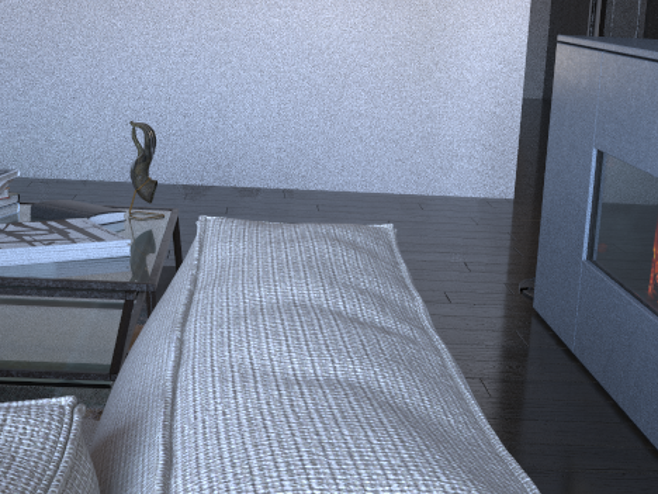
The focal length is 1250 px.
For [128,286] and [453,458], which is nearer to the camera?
[453,458]

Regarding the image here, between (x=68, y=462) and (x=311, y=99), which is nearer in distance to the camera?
(x=68, y=462)

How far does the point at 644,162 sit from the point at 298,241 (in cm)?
162

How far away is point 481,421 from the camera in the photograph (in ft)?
3.13

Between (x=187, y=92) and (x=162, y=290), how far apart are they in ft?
6.99

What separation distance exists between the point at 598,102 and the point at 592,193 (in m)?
0.24

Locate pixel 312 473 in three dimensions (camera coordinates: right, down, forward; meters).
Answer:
(-0.01, 0.13, 0.74)

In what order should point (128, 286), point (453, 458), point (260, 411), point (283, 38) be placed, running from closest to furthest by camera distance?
point (453, 458) → point (260, 411) → point (128, 286) → point (283, 38)

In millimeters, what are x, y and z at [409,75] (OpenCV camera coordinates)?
(374, -797, 5805)

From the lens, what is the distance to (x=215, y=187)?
228 inches

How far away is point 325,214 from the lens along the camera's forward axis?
528 cm

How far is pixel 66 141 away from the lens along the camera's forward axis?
5.77 m

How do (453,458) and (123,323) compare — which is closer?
(453,458)

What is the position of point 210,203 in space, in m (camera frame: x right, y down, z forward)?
(-0.52, -0.19, 5.39)

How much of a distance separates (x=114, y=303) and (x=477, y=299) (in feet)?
4.73

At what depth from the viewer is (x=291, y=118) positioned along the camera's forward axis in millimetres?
5811

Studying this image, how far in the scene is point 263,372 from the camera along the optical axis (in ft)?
3.18

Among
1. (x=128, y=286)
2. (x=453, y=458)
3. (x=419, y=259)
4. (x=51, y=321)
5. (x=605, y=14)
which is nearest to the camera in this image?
(x=453, y=458)

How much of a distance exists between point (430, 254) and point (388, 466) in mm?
3867

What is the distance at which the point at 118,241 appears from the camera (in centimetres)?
244

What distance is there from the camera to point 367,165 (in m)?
5.88

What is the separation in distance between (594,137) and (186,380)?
7.99 ft

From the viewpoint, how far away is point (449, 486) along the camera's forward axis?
738 mm
